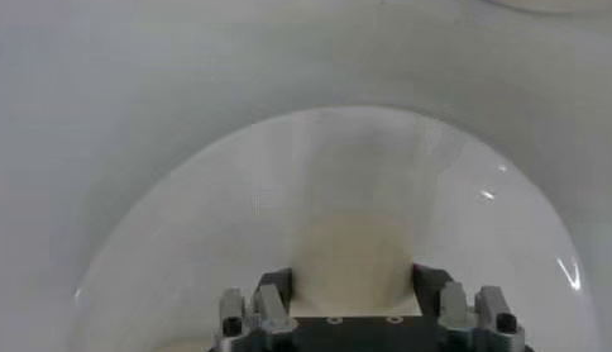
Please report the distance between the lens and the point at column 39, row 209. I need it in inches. Its depth is about 9.1 in.
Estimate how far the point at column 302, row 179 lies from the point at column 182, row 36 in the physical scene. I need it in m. Close to 0.105 m.
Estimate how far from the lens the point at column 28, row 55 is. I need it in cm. Looks like 23.1 cm.
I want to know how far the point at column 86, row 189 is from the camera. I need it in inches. Somewhere near 9.2 in.
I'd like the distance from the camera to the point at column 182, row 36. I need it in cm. Its depth is about 24.0 cm.
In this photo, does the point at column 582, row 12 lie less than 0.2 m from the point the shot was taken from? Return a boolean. false
